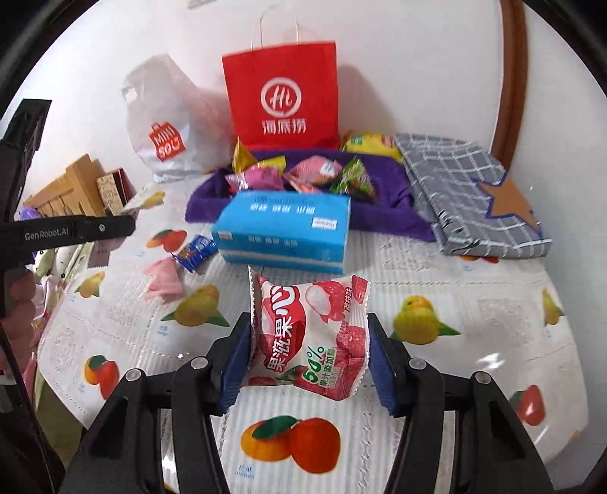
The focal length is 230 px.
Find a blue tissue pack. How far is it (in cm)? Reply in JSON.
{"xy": [294, 230], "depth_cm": 24.2}
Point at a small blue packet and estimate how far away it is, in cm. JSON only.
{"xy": [201, 247], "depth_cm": 29.5}
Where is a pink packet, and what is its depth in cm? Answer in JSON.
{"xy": [317, 170], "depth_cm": 37.0}
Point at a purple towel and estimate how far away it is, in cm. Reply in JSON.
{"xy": [393, 215], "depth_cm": 29.5}
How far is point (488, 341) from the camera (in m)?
0.189
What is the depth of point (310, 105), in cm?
38.8
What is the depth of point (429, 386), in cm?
6.1
